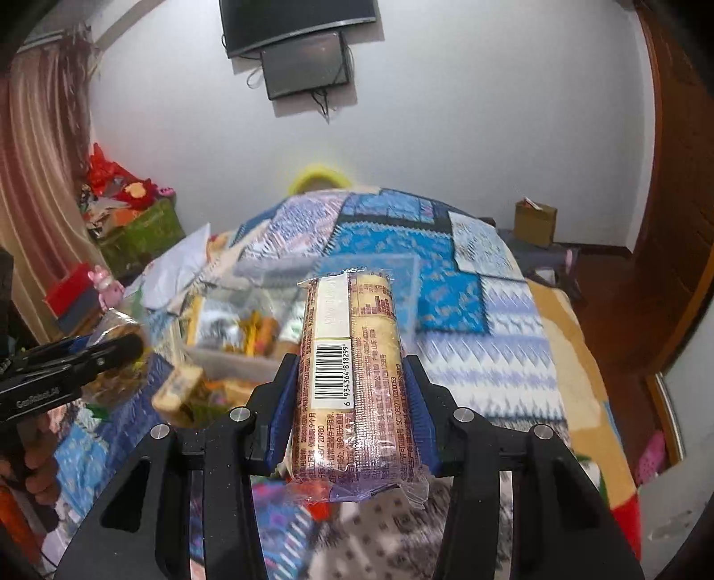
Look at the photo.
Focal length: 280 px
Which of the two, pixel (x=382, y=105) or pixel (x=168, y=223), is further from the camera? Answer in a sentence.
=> That would be pixel (x=168, y=223).
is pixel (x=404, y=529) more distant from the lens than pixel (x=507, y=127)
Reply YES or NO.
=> NO
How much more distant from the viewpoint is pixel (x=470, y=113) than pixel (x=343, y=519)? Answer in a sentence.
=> I'd say 83.7 centimetres.
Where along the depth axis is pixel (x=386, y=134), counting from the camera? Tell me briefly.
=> Looks like 114.4 centimetres.
